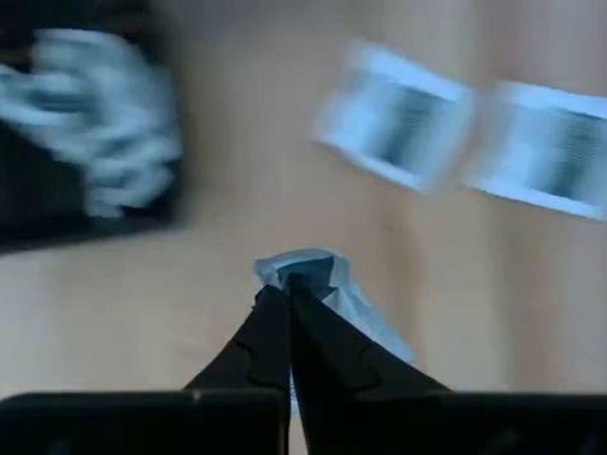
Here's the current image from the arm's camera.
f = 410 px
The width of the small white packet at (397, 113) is 63 mm.
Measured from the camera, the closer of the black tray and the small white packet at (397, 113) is the small white packet.
